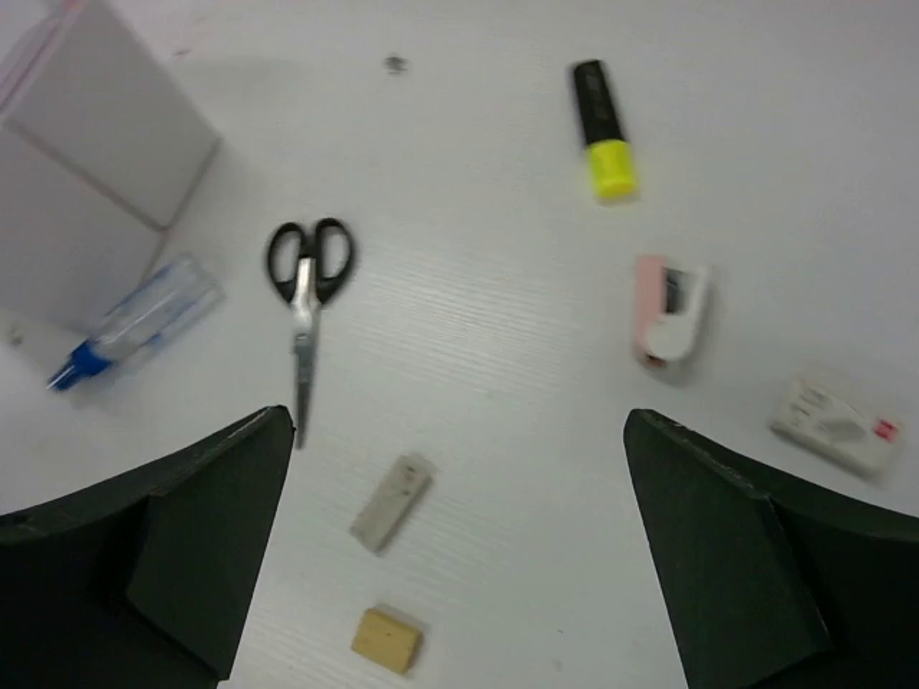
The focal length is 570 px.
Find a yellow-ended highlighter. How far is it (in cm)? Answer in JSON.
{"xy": [602, 129], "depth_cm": 36.8}
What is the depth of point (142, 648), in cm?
8.2
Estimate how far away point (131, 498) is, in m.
0.085
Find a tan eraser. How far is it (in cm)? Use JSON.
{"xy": [389, 640], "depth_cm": 30.3}
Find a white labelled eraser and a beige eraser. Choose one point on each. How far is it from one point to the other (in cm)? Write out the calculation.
White labelled eraser: at (836, 425), depth ≈ 29.1 cm
Beige eraser: at (391, 503), depth ≈ 33.2 cm
Difference in the image plane ≈ 24.1 cm
Depth difference = 33.2 - 29.1 = 4.1 cm
Distance = sqrt(difference in the image plane^2 + depth difference^2) = sqrt(24.1^2 + 4.1^2) = 24.4 cm
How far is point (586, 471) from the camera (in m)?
0.321
